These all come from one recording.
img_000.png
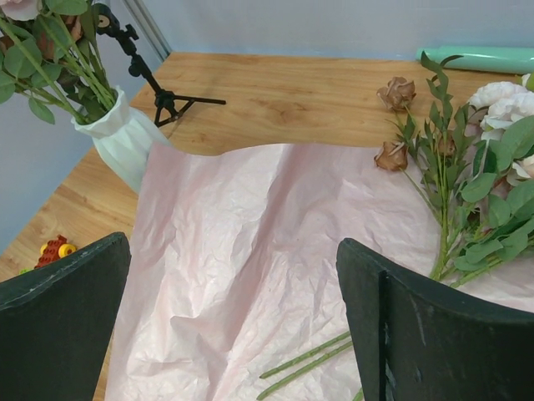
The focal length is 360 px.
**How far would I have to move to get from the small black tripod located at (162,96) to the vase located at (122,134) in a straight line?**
approximately 30.4 cm

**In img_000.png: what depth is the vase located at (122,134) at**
approximately 39.8 cm

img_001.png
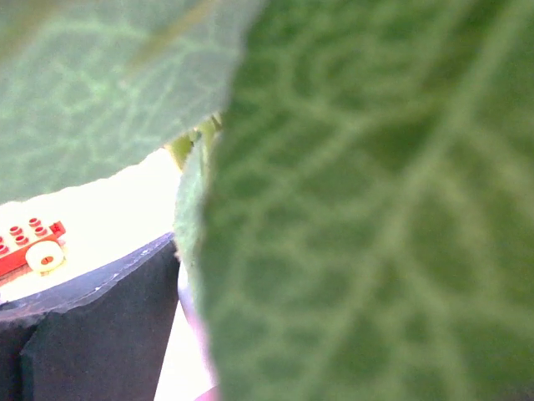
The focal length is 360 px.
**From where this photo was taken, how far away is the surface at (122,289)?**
approximately 9.8 cm

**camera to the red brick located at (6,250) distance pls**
approximately 33.6 cm

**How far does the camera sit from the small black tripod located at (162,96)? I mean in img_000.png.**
approximately 67.4 cm

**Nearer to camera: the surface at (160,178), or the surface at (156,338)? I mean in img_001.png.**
the surface at (156,338)

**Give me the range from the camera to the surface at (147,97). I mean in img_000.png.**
approximately 83.2 cm

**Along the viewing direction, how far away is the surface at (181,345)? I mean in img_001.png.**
approximately 30.2 cm

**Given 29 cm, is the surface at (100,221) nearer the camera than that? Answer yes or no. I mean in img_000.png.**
no

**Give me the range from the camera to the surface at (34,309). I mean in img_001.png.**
approximately 7.6 cm

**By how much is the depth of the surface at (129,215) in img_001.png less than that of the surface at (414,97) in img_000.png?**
15.7 cm

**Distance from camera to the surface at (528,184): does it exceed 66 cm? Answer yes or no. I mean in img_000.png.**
no

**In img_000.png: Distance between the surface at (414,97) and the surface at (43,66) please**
approximately 50.6 cm

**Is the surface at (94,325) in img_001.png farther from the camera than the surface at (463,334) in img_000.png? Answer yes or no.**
yes

